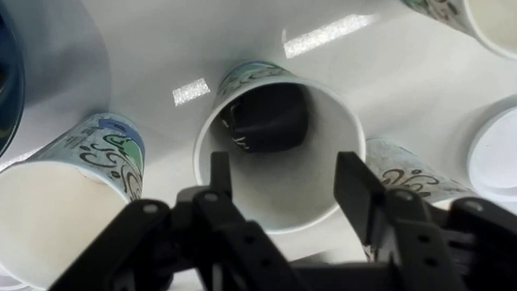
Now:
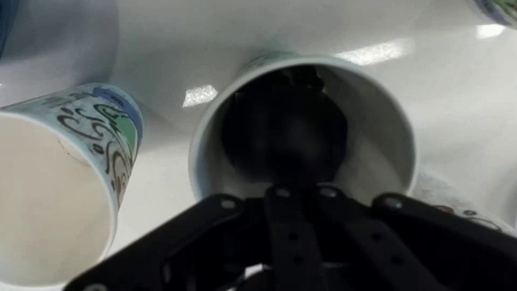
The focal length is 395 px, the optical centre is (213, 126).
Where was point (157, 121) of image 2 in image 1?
[156, 136]
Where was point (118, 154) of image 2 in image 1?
[130, 174]
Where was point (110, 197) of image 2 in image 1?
hidden
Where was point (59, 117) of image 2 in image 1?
[81, 155]
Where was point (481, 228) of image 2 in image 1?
on the gripper
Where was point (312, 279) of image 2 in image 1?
on the gripper
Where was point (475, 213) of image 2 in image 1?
[420, 171]
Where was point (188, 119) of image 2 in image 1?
[181, 127]
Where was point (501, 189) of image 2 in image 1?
[451, 143]
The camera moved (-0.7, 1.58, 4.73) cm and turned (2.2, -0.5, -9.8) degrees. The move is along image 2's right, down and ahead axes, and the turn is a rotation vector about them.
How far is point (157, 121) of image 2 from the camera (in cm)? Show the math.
In image 1: (156, 136)
Lens distortion: small
Corrected for the turn = (156, 136) rotated by (-2.2, 0.5, 9.8) degrees = (157, 142)
Parallax in y = 142 - 121 = 21 px
Pixels from centre = 142 - 126 = 16 px
Depth = (focal length × move down - pixels from centre × move ahead) / parallax = (395 × 1.58 - 16 × 4.73) / 21 = (624.1 - 75.68) / 21 = 548.42 / 21 = 26.1 cm
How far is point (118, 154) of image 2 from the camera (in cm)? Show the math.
In image 1: (130, 174)
Lens distortion: small
Corrected for the turn = (130, 174) rotated by (-2.2, 0.5, 9.8) degrees = (125, 175)
Parallax in y = 175 - 154 = 21 px
Pixels from centre = 175 - 126 = 49 px
Depth = (focal length × move down - pixels from centre × move ahead) / parallax = (395 × 1.58 - 49 × 4.73) / 21 = (624.1 - 231.77) / 21 = 392.33 / 21 = 18.7 cm
